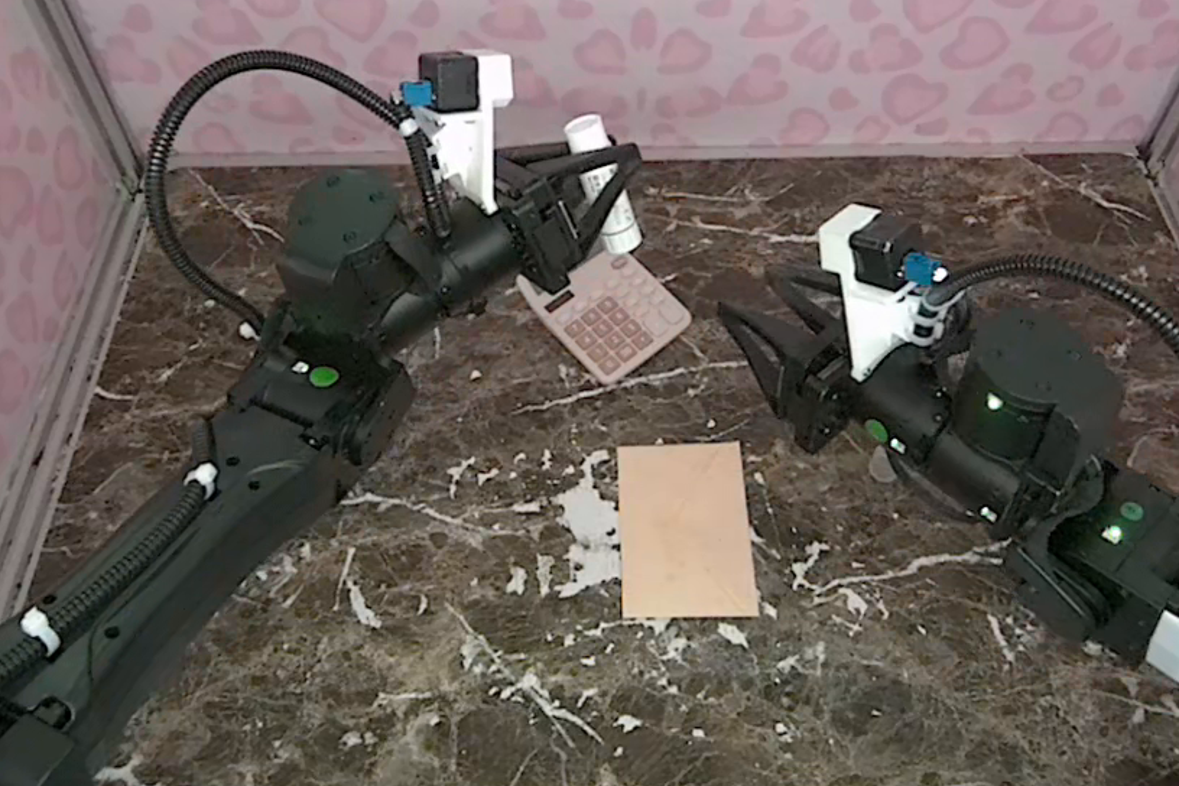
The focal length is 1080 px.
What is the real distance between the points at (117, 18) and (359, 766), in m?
0.77
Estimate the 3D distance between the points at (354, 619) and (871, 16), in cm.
77.2
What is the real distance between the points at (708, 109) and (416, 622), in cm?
63.9
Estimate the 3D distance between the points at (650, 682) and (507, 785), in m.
0.13
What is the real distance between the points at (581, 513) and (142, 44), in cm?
68.0
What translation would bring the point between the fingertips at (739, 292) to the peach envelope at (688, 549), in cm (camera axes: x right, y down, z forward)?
-1.0, 23.1, 24.0
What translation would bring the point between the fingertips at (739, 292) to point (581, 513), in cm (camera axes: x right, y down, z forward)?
-10.2, 20.7, 26.9
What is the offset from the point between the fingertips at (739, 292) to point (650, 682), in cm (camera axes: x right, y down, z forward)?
-4.6, 31.8, 17.2
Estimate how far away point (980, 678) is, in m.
0.86
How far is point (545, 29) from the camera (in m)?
1.14
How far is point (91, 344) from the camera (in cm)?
110.5
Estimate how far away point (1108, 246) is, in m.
1.15
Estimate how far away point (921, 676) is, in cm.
86.2
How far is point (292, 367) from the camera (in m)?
0.59
